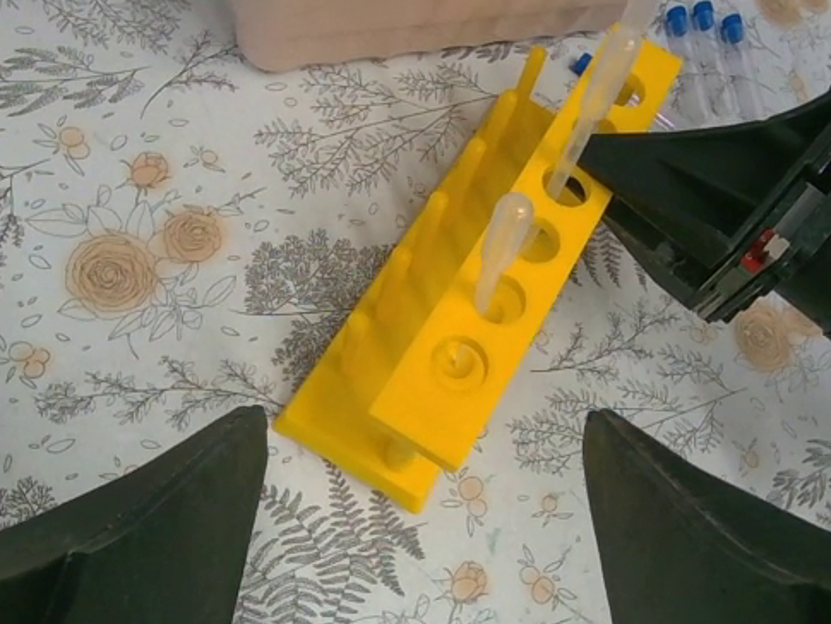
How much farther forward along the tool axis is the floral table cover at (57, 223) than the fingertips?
17.4 cm

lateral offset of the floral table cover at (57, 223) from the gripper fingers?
Left: 17.4 cm

